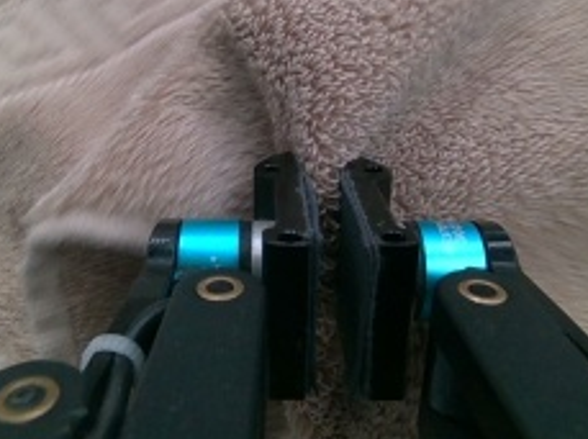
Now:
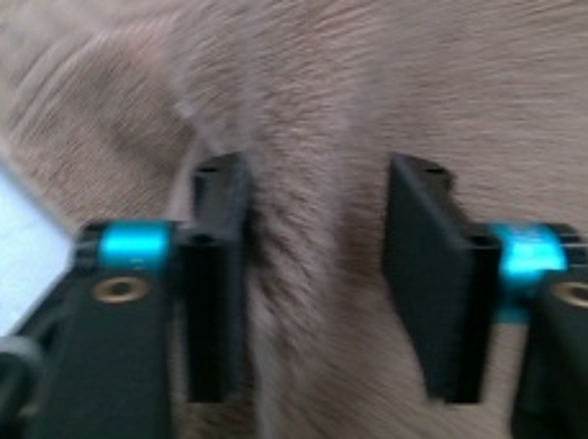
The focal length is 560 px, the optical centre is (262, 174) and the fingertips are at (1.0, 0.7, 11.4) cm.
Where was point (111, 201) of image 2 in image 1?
[7, 300]
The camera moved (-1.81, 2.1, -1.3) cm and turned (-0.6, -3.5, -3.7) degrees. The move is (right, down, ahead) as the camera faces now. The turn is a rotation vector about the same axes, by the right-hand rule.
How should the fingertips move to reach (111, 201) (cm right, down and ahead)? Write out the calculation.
Same point in image 1: (7, 300)
Lens distortion: small
With the camera's turn undone = (7, 300) rotated by (0.6, 3.5, 3.7) degrees = (41, 276)
Parallax in y = 276 − 201 = 75 px
Pixels from centre = 276 − 174 = 102 px
Depth = (focal length × move down − pixels from centre × move ahead) ÷ parallax = (560 × 2.1 − 102 × (-1.3)) ÷ 75 = (1176 − (-132.6)) ÷ 75 = 1308.6 ÷ 75 = 17.4 cm
Right of the camera = (x − centre x) × depth ÷ focal length = (111 − 262) × 17.4 ÷ 560 = -4.7 cm
Down from the camera = (y − centre y) × depth ÷ focal length = (201 − 174) × 17.4 ÷ 560 = 0.8 cm
Offset = (right, down, depth) − fingertips = (-4.7, 0.8, 17.4) − (1.0, 0.7, 11.4) = (-5.7, 0.1, 6.0) cm
If I closed now, would that point be between the fingertips? no
